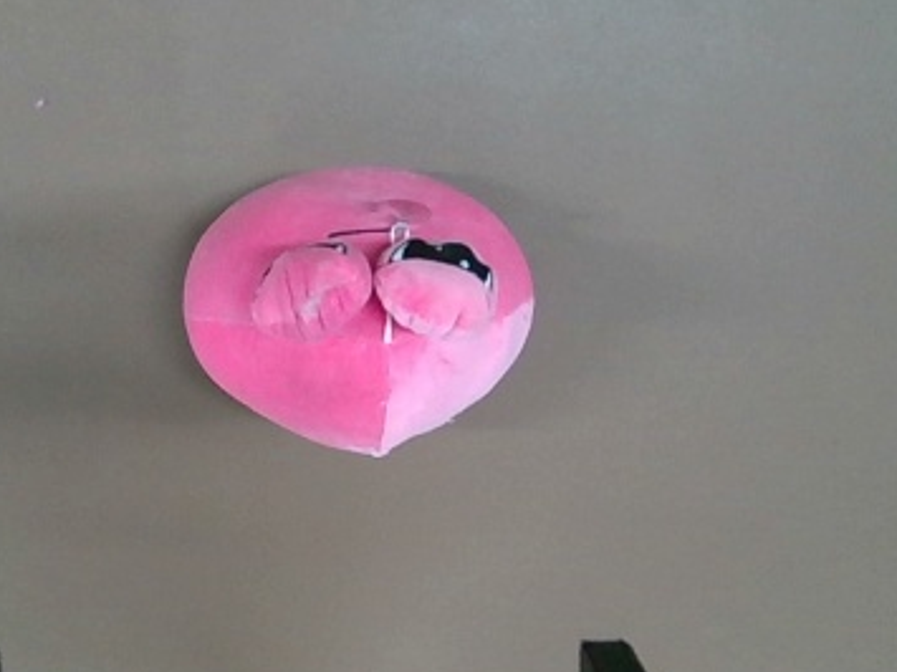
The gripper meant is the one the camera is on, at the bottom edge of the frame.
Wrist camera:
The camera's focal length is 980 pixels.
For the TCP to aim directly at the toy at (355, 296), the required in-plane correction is 1.2cm right and 3.3cm up.
